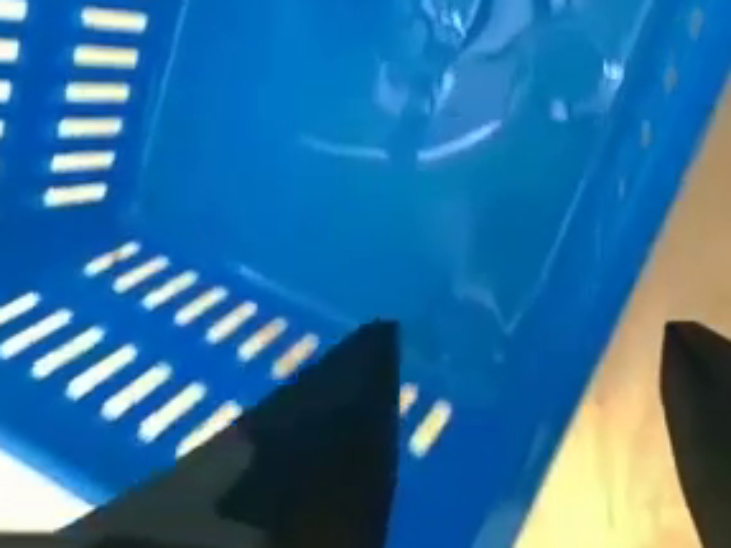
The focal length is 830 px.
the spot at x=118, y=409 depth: 0.138 metres
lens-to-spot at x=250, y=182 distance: 0.167 metres
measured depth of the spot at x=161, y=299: 0.161 metres
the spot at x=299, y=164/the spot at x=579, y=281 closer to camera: the spot at x=579, y=281
